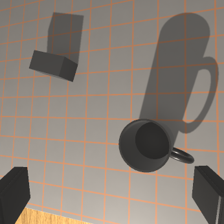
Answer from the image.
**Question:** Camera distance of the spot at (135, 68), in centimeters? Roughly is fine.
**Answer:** about 41 centimeters

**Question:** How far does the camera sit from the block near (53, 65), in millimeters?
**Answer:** about 417 millimeters

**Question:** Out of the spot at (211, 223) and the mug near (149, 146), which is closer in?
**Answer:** the spot at (211, 223)

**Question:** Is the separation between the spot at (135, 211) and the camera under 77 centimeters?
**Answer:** yes

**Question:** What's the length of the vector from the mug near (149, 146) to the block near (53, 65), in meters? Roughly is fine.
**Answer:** about 0.27 meters

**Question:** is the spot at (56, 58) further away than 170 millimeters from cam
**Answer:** yes

